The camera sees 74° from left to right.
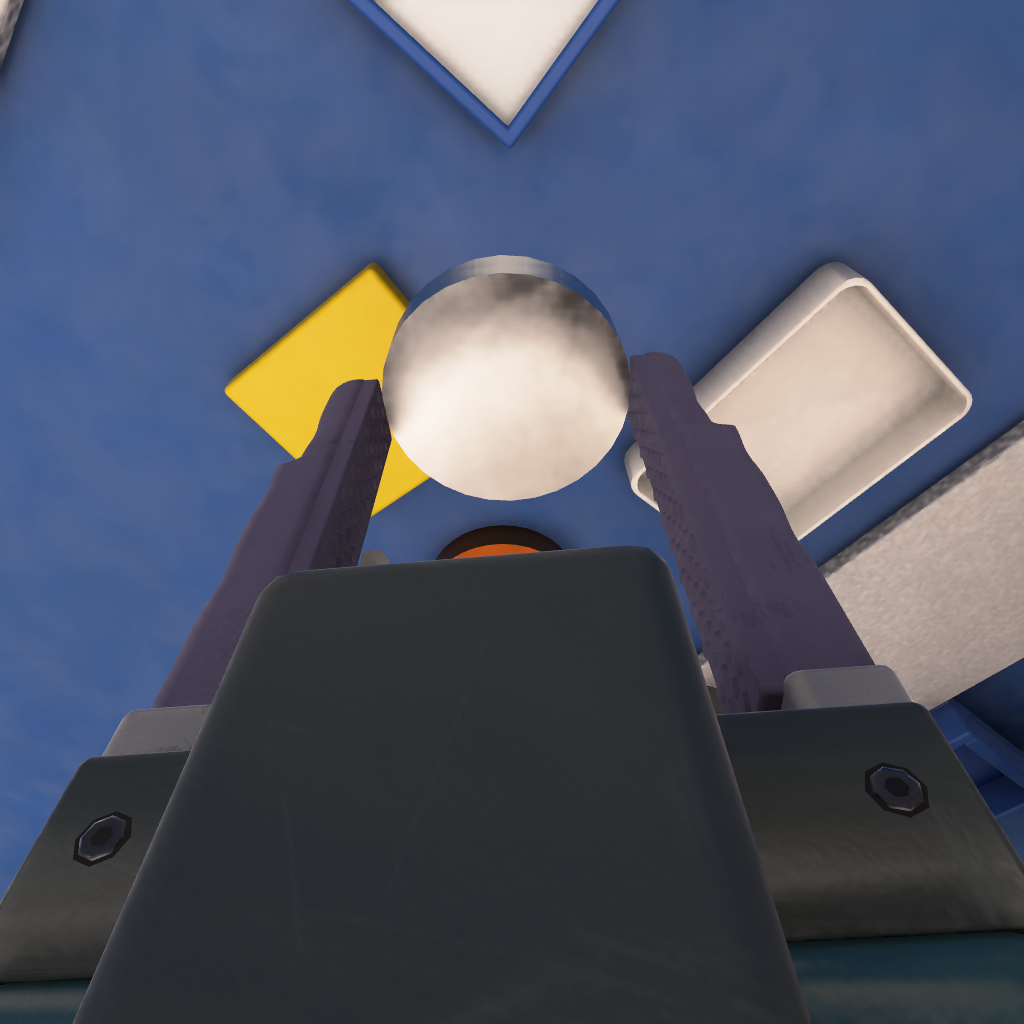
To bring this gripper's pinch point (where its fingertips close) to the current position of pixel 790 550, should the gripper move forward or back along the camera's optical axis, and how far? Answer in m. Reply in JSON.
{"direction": "back", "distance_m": 0.069}

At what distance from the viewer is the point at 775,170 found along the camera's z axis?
0.959 ft

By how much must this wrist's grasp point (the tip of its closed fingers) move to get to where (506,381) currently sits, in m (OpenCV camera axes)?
(0.000, -0.003, -0.003)

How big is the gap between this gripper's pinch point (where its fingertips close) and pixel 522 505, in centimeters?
22.6

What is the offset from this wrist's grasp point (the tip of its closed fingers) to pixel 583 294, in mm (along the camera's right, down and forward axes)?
(17, -21, -12)

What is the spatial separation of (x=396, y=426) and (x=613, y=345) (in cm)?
5.6

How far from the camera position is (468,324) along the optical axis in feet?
0.508

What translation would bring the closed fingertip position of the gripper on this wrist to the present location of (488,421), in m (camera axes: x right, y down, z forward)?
(-0.005, 0.005, 0.003)

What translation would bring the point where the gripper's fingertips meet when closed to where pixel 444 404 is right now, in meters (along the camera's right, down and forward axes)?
(-0.015, 0.001, 0.000)

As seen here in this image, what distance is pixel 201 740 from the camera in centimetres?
4.0

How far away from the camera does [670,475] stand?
12.2 cm

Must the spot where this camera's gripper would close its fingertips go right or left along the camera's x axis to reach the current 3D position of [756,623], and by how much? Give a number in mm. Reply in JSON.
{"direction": "right", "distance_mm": 32}

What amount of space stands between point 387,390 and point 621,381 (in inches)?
2.21

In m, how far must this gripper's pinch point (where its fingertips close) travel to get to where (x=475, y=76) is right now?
0.169

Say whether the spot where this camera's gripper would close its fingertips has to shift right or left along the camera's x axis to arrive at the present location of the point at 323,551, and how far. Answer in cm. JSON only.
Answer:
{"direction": "left", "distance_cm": 2.9}

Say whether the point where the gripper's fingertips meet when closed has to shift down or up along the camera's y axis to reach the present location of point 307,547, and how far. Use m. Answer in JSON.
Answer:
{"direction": "down", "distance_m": 0.033}

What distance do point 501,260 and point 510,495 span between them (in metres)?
0.059

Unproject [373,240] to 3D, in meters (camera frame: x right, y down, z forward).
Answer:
(-0.062, -0.122, 0.307)

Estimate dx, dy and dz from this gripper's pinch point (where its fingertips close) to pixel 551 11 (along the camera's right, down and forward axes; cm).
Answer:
(1.6, -15.6, 8.4)

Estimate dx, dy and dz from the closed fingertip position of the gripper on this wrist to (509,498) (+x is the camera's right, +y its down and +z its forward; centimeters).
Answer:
(0.1, 2.4, 1.6)
